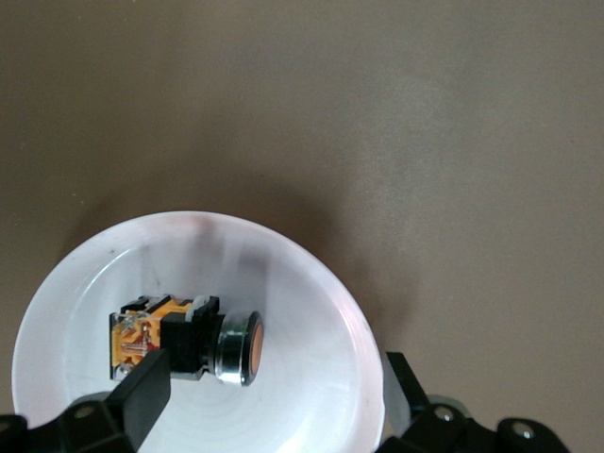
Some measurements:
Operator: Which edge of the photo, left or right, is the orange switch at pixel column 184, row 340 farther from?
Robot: Right.
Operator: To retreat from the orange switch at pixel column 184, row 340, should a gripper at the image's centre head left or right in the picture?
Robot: Right.
